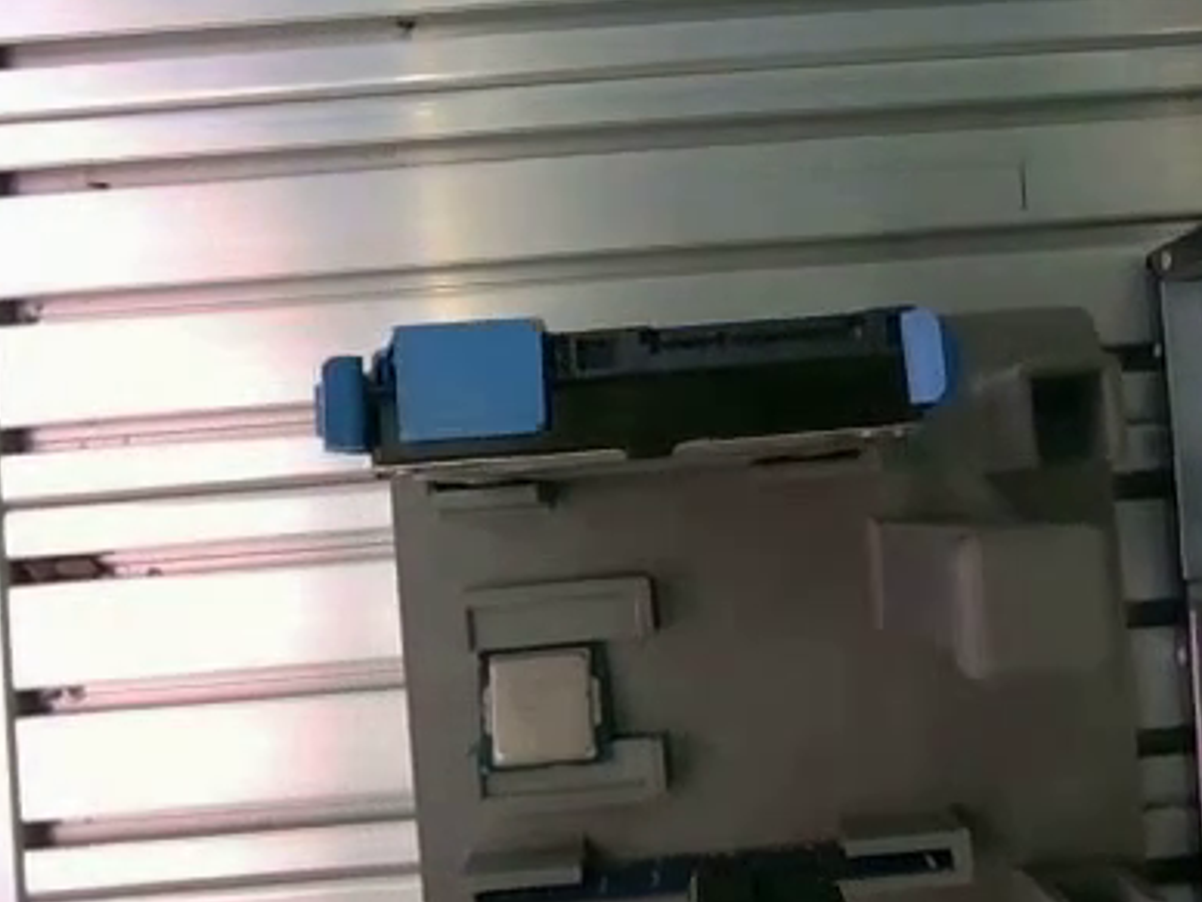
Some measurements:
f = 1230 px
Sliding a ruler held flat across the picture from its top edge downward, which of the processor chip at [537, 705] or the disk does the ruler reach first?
the disk

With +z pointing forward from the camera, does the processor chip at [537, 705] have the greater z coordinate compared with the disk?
yes

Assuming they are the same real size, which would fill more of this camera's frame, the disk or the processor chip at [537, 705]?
the disk

